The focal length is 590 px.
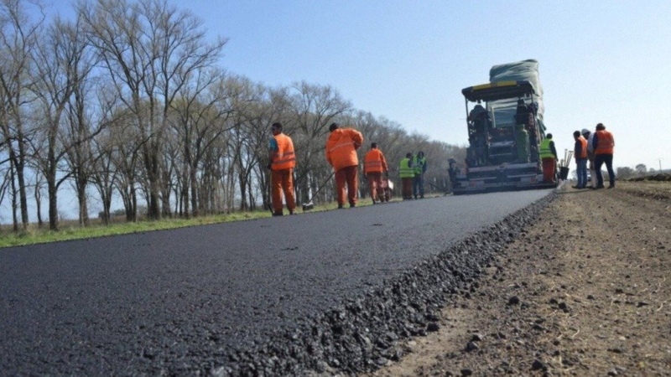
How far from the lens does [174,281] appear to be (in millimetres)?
3125

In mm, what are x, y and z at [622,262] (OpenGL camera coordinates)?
(2043, -528, -4219)

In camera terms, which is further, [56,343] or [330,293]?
[330,293]

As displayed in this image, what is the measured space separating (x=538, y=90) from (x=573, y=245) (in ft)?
60.4

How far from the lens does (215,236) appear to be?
228 inches

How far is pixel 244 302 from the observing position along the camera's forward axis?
2498 millimetres

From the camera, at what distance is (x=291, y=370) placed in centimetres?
185

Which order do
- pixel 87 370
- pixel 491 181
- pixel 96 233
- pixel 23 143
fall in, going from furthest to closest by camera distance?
pixel 23 143 > pixel 491 181 > pixel 96 233 > pixel 87 370

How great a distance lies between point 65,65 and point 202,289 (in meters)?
28.6

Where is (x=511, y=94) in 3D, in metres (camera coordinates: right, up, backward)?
(5.77, 3.10, -19.48)

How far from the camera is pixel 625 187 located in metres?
17.0

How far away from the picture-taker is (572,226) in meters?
6.65

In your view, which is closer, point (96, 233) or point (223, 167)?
point (96, 233)

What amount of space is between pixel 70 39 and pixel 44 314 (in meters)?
28.8

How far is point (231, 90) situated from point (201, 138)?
3.76 m

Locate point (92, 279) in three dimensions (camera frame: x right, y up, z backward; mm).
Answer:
(-1386, -519, -3385)

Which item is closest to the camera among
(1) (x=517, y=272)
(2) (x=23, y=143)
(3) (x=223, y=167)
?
(1) (x=517, y=272)

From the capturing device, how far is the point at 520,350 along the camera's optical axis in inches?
86.5

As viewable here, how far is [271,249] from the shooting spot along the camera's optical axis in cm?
440

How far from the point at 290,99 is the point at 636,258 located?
153 feet

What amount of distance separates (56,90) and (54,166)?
3808mm

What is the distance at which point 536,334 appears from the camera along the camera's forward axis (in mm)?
2434

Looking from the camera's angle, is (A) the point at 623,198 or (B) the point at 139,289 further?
(A) the point at 623,198
